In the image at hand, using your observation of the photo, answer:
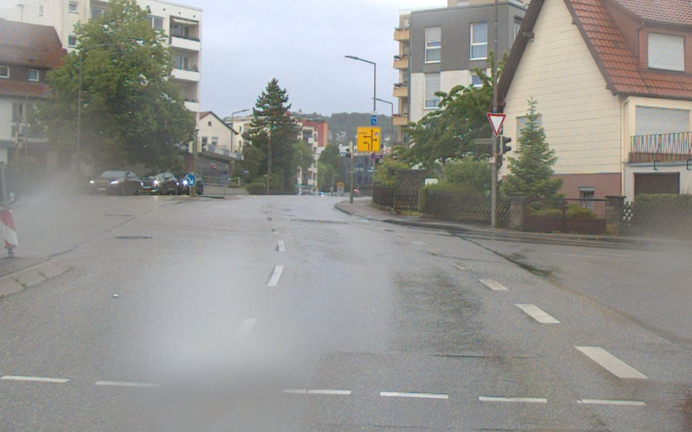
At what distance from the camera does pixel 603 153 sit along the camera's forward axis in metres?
32.9

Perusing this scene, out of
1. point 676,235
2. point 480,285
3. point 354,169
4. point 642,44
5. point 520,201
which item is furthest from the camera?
point 354,169

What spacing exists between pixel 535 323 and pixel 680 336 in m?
1.55

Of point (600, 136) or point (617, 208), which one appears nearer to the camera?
point (617, 208)

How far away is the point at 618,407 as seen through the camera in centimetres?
678

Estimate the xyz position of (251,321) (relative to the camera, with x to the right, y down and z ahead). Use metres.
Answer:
(-0.99, 1.07, 10.66)

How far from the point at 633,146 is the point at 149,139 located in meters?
49.6

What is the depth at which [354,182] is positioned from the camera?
206 feet

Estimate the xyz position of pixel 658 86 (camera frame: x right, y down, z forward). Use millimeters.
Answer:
(10539, -4155, 32416)

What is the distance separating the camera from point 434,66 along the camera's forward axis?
210 ft

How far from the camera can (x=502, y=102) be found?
38248mm

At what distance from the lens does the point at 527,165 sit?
104ft

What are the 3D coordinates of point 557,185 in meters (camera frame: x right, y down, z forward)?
(6.85, -0.92, 31.51)

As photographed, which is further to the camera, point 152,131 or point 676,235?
point 152,131

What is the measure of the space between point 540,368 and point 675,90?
88.3 feet

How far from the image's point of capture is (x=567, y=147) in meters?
34.7

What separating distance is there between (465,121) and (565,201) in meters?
12.6

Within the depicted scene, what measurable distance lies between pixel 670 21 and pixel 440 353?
1090 inches

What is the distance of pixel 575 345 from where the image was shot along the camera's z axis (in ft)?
30.7

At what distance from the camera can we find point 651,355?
29.1 feet

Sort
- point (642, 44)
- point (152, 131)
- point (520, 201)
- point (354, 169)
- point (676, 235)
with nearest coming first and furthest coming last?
point (676, 235), point (520, 201), point (642, 44), point (354, 169), point (152, 131)

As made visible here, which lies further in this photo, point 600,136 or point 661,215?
point 600,136

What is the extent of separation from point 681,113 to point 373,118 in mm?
31326
